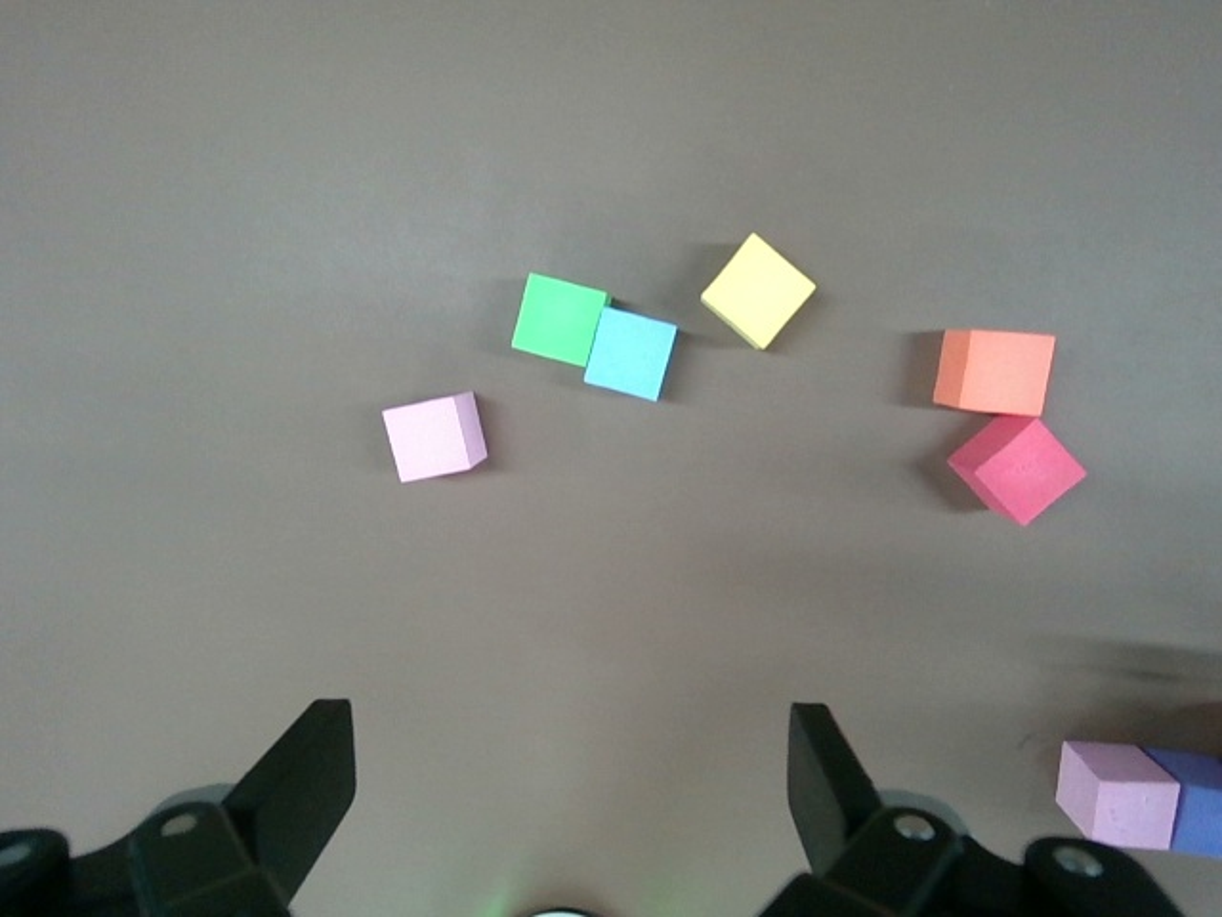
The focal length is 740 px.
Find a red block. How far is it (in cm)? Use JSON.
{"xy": [1016, 467], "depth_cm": 56.5}
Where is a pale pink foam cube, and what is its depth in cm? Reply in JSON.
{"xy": [434, 434], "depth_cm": 59.6}
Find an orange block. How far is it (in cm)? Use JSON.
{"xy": [990, 371], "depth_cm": 55.4}
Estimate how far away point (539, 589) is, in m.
0.68
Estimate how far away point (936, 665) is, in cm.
65.8
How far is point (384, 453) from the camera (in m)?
0.67
